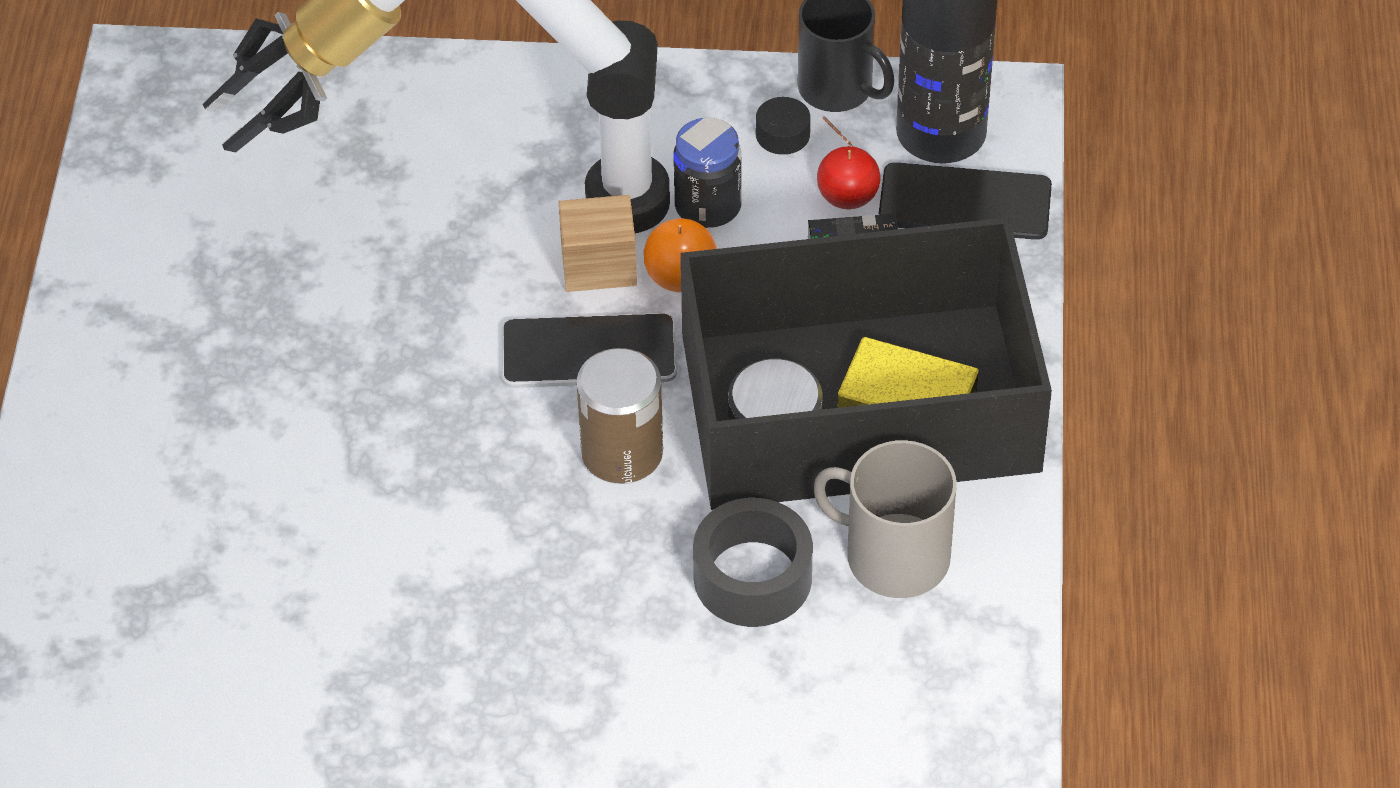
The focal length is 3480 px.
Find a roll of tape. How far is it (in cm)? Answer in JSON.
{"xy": [755, 529], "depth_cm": 305.9}
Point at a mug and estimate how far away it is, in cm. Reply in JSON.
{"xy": [839, 55], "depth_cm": 332.5}
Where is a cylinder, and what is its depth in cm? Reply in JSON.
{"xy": [783, 125], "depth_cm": 334.3}
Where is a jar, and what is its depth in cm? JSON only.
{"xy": [708, 172], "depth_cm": 323.6}
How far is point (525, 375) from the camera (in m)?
3.182
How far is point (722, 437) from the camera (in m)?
3.015
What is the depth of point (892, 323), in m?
3.222
